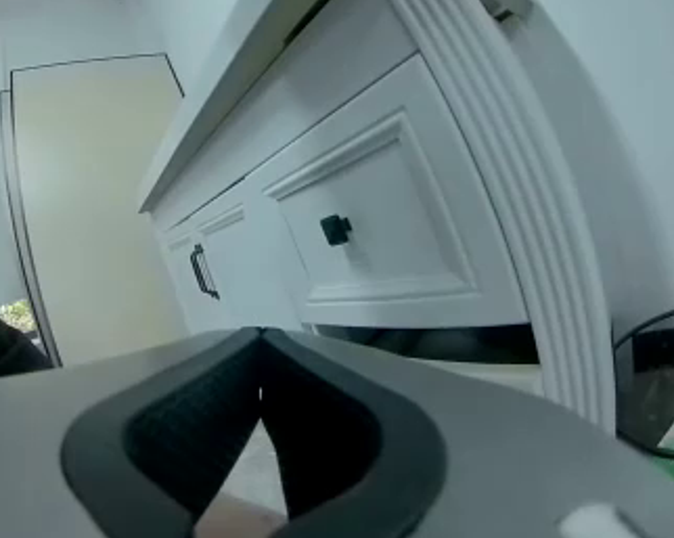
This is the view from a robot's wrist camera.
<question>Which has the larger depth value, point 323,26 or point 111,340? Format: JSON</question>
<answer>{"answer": "point 111,340"}</answer>
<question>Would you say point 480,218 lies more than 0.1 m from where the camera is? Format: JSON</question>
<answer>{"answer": true}</answer>
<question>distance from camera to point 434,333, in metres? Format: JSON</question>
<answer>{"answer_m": 0.340}</answer>
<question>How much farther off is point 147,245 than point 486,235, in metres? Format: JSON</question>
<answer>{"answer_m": 1.043}</answer>
